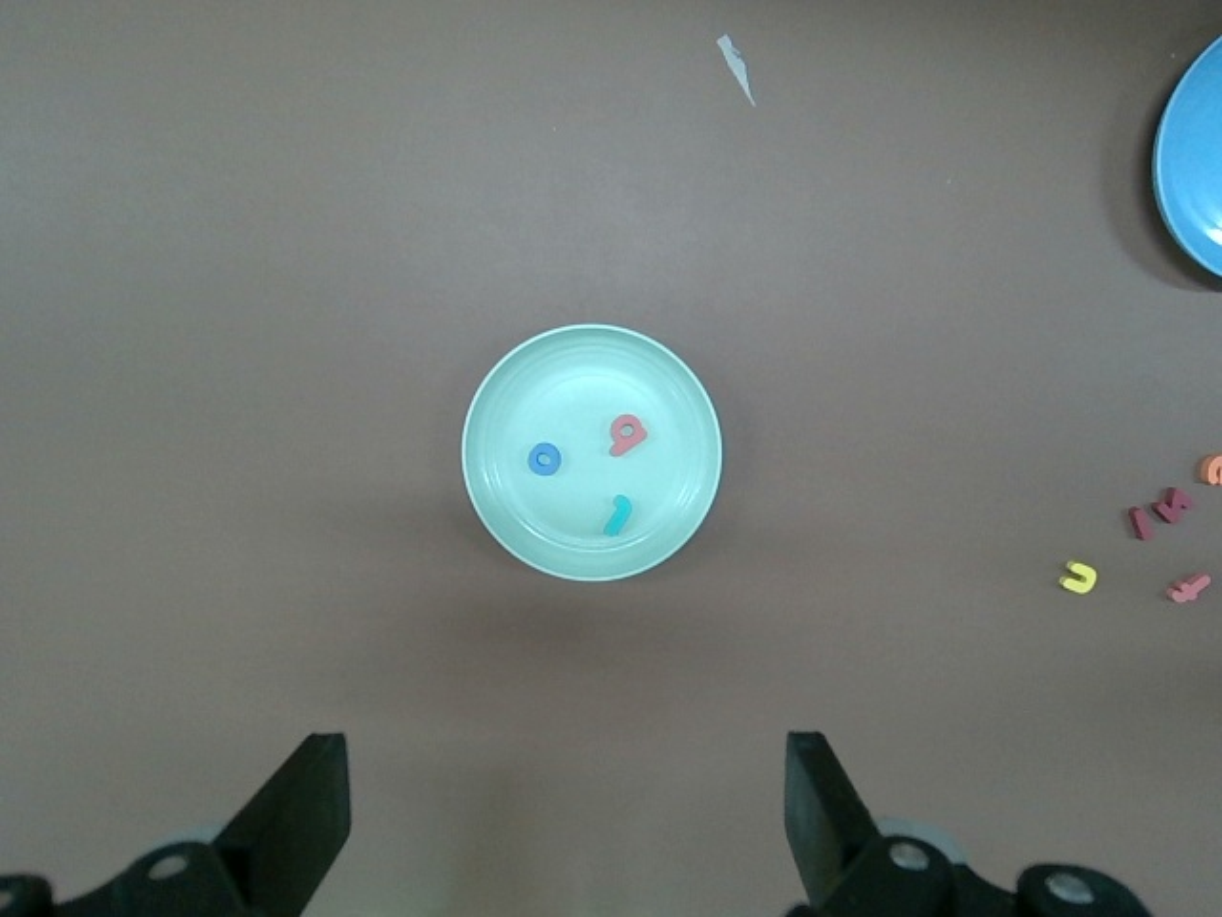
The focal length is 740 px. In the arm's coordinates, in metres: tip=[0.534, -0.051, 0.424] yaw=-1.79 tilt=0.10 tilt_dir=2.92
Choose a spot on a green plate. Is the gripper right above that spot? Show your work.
Green plate: pixel (520, 392)
Spot straight below the gripper: (603, 445)
Error right in the picture ≈ -0.063 m
Error up in the picture ≈ 0.043 m
Picture right, in the arm's axes = (cos(yaw), sin(yaw)) = (cos(-1.79), sin(-1.79)) = (-0.217, -0.976)
Picture up, in the arm's axes = (-sin(yaw), cos(yaw)) = (0.976, -0.217)
Move = error right × picture right + error up × picture up = -0.063 × (-0.217, -0.976) + 0.043 × (0.976, -0.217) = (0.056, 0.052) m
Goal = tip + move = (0.534, -0.051) + (0.056, 0.052) = (0.590, 0.001) m
Length of the move = √(0.056² + 0.052²) = 0.076 m
Lined up (within 0.02 m)? 0.076 ≥ 0.02, so no
